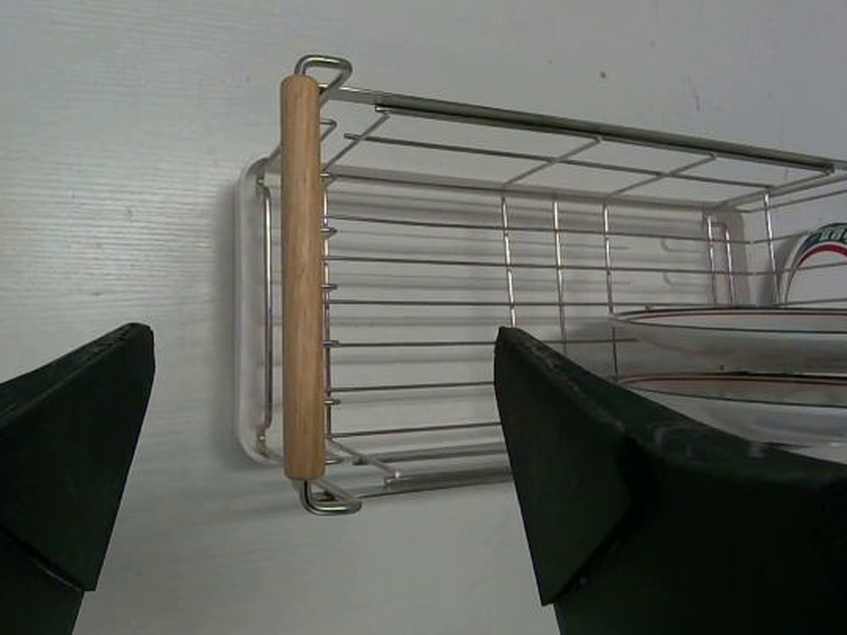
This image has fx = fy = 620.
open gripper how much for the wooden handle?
1.4 centimeters

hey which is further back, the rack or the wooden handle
The rack

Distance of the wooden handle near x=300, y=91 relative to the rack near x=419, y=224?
19.1 centimeters

